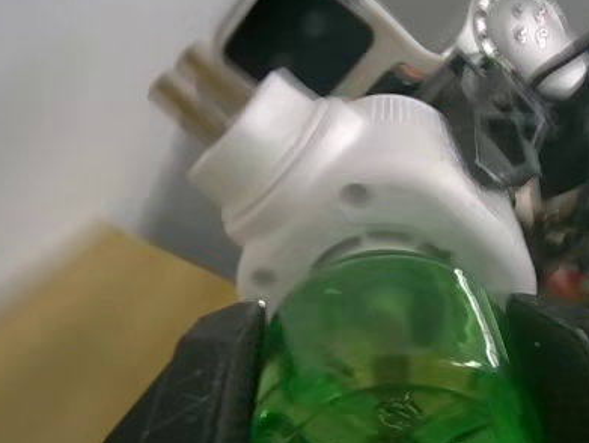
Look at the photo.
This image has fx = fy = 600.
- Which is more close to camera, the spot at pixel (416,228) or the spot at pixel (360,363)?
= spot at pixel (360,363)
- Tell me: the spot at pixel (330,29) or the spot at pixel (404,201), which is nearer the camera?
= spot at pixel (404,201)
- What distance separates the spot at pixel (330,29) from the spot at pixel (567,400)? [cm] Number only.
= 15.3
